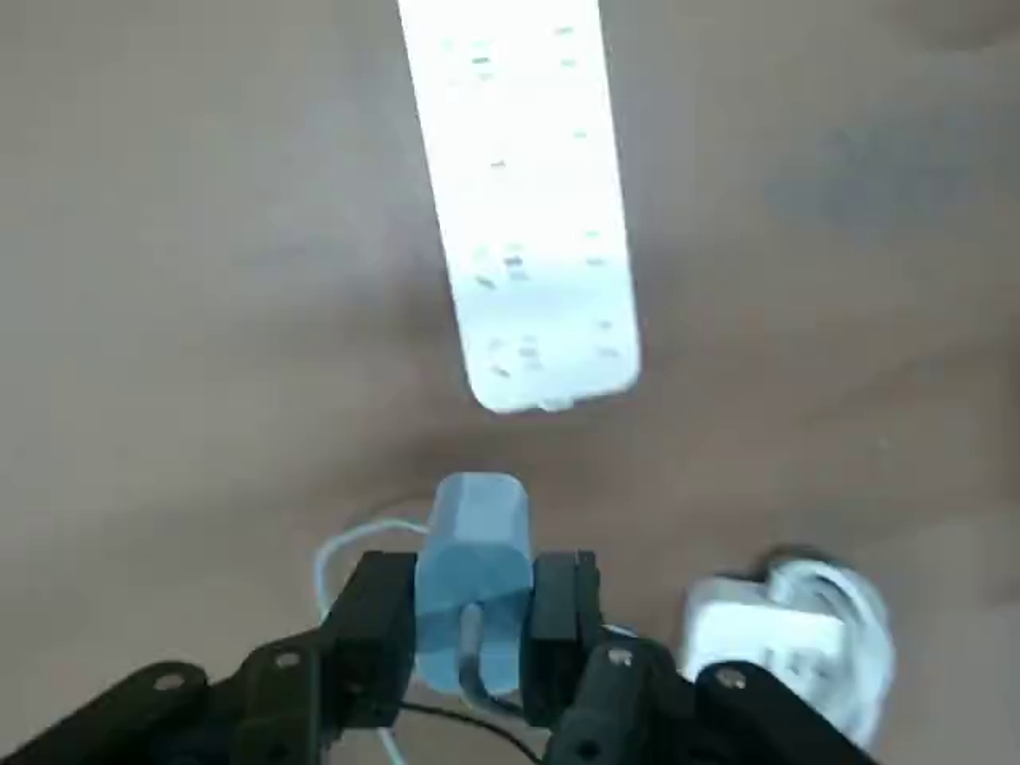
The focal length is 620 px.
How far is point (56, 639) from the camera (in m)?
0.325
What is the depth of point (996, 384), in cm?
34.0
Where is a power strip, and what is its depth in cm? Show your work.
Position in the image: (507, 72)
Endpoints: (437, 209), (619, 187)
Span in the image = √((619 - 437)² + (209 - 187)²) = 183 px
Real span ≈ 8.1 cm
Depth = focal length × real span / span in the image = 620 × 8.1 / 183 = 27.4 cm
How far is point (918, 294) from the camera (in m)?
0.322
